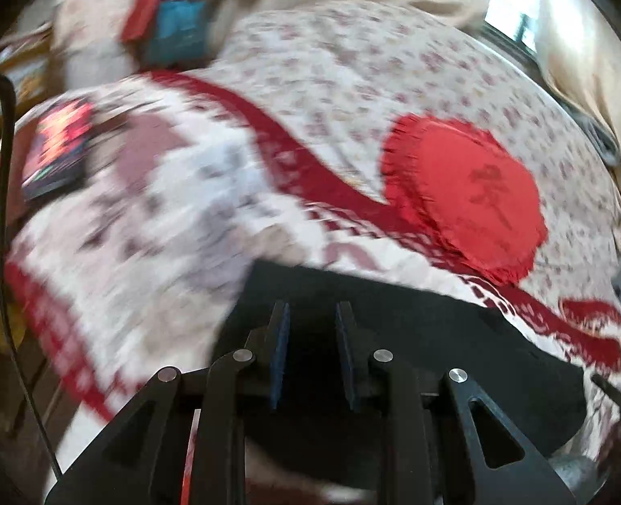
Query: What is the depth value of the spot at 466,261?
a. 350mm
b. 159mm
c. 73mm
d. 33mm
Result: a.
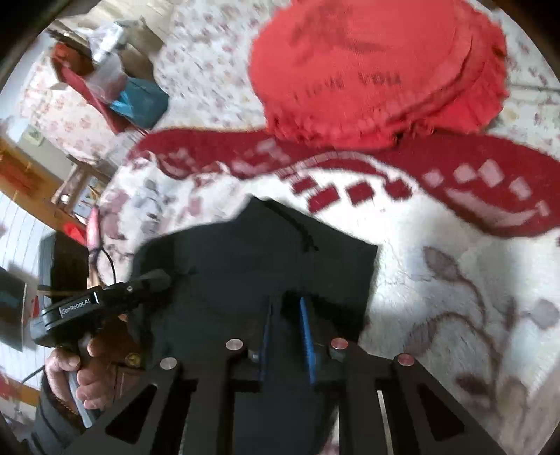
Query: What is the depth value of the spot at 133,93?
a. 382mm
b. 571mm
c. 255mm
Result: b.
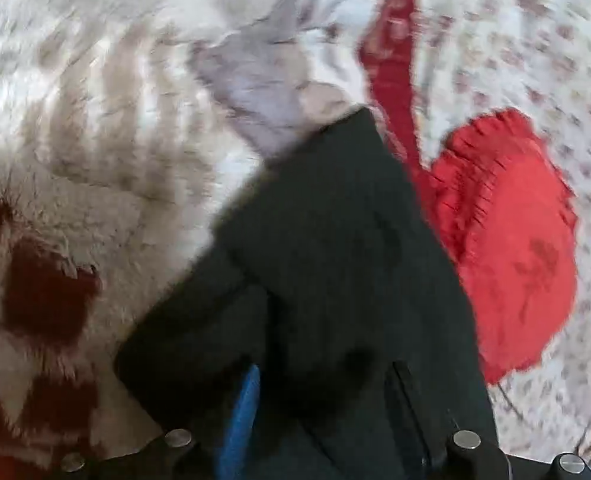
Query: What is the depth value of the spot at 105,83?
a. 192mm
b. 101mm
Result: b.
